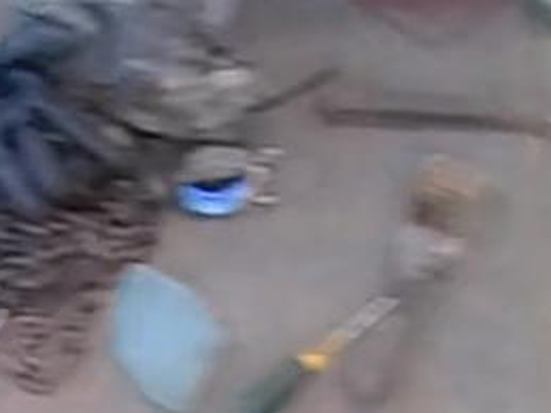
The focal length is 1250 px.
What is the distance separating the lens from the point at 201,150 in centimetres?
87.7

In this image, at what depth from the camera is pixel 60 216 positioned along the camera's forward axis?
817 mm

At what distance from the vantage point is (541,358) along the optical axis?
787mm

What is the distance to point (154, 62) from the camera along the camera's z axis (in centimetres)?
85.4

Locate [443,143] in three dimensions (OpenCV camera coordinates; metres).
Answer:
(0.117, -0.044, 0.885)

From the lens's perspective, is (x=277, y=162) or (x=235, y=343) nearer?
(x=235, y=343)

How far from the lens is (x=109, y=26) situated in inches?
33.75

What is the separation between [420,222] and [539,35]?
211mm

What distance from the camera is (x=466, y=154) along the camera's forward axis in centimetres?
88.0

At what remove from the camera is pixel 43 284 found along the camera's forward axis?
31.80 inches

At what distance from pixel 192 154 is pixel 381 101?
0.470ft

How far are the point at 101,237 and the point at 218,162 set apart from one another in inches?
4.00

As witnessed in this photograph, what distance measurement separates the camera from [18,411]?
760 millimetres

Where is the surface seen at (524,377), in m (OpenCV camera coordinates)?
(0.150, 0.103, 0.778)

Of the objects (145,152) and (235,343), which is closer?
(235,343)

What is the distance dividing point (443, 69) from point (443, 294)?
0.197 m

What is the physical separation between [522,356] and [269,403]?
159mm

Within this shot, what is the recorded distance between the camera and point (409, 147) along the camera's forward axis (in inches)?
34.74

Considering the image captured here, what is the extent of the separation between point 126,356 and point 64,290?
0.066 m

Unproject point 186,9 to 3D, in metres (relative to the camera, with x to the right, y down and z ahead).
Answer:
(-0.063, -0.140, 0.884)

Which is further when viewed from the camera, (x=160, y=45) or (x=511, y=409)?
(x=160, y=45)
